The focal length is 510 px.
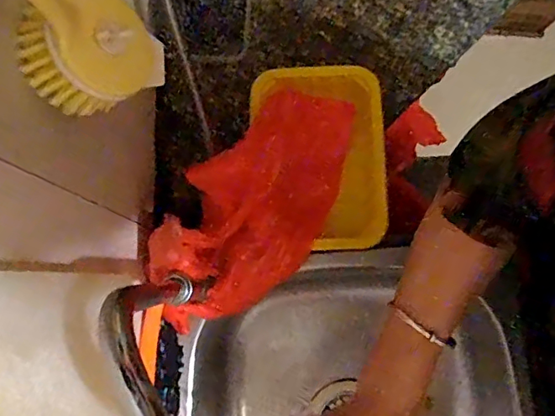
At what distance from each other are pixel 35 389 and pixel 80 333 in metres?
0.06

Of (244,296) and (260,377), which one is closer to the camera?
(244,296)

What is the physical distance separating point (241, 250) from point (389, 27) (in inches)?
12.13

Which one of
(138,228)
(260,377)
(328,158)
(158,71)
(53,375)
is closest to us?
(53,375)

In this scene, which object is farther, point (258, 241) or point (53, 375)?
point (258, 241)

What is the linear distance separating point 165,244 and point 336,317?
27.6 cm

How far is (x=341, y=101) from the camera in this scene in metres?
0.54

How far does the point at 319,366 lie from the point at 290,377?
4.0 centimetres

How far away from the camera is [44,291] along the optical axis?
11.52 inches

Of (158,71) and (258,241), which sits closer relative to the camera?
(158,71)

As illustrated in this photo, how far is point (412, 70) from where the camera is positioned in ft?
1.90

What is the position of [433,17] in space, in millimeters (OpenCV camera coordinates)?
(181, -221, 586)

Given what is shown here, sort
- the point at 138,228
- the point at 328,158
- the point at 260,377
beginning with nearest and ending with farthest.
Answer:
the point at 138,228, the point at 328,158, the point at 260,377

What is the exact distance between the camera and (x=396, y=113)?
0.58 metres

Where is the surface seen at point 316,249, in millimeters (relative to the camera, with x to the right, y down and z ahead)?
(40, 42, 521)

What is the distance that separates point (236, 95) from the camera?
1.918ft

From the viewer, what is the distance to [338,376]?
0.65 m

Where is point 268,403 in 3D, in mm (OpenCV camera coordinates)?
(-11, 246, 646)

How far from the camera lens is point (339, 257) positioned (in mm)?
529

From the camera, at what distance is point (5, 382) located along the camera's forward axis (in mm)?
250

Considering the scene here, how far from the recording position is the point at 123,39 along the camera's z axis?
12.09 inches

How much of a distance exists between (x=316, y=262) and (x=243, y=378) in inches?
8.55

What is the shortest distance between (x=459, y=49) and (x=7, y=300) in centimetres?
52.2
